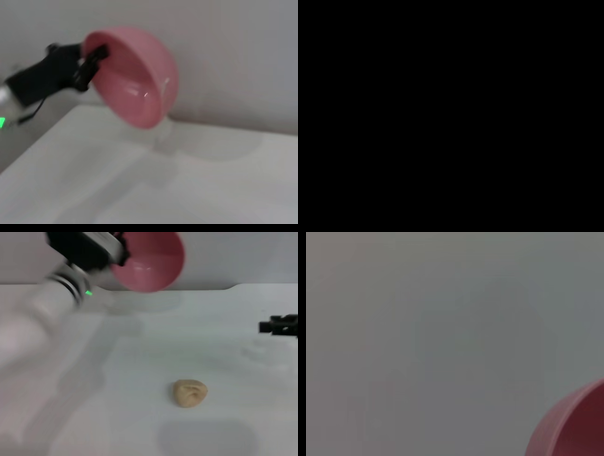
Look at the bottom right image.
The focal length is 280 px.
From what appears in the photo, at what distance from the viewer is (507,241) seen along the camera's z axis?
0.333m
